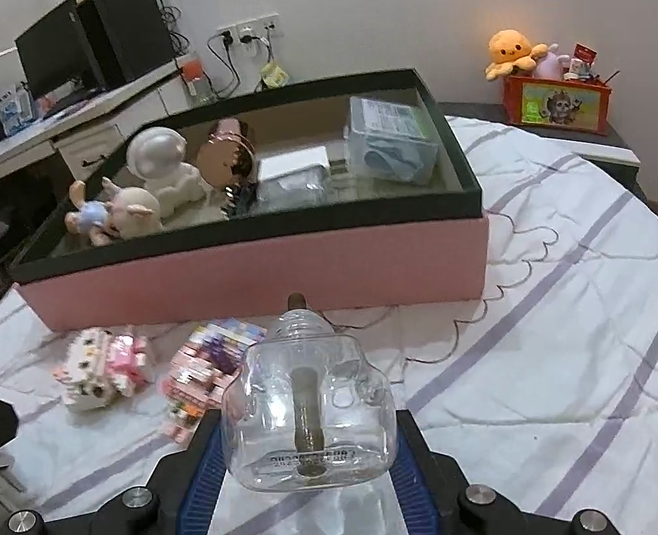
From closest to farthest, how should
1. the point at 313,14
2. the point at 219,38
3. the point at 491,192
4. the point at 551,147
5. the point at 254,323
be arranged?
the point at 254,323 → the point at 491,192 → the point at 551,147 → the point at 313,14 → the point at 219,38

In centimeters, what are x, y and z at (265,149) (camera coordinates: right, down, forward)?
(-5.9, -11.2, 36.8)

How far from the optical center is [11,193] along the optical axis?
4.822 feet

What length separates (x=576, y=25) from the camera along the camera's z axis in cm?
95.8

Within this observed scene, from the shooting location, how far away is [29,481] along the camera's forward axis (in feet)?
0.47

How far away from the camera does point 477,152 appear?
11.69 inches

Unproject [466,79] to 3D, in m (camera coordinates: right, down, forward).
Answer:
(0.470, -0.652, 1.217)

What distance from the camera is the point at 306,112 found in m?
0.36

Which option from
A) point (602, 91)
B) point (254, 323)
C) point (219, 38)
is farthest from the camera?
point (219, 38)

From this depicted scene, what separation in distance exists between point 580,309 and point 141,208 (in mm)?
263

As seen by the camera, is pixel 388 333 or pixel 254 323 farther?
pixel 254 323

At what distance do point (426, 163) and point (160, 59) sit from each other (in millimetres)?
1373

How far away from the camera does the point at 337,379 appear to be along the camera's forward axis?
0.11 metres

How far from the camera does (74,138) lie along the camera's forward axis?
106.9 centimetres

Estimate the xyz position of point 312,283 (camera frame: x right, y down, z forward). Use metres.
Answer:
(-0.008, 0.007, 0.191)

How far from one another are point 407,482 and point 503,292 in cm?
12.7

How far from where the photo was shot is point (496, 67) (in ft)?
3.38

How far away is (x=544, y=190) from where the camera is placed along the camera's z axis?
9.67 inches

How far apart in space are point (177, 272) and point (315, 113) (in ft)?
0.76

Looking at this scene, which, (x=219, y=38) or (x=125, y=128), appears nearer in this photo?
(x=125, y=128)

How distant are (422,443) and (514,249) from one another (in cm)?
15.2

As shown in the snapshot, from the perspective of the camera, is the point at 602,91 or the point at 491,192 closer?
the point at 491,192

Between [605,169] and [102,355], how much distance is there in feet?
3.97
